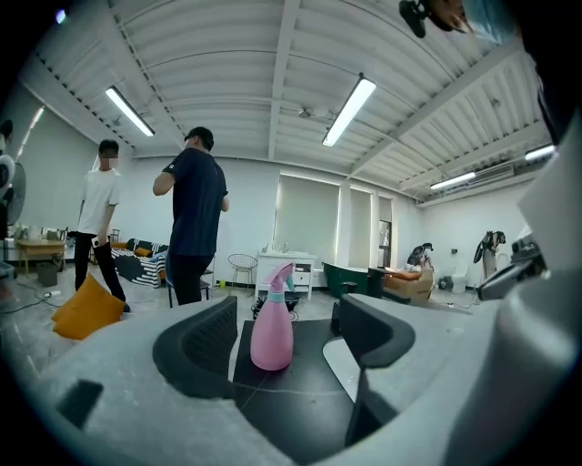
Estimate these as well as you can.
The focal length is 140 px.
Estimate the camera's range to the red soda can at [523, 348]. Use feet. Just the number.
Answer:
Not found.
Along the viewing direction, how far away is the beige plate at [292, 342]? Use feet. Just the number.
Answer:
No beige plate in view.
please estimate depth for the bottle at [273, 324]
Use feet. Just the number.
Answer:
0.7
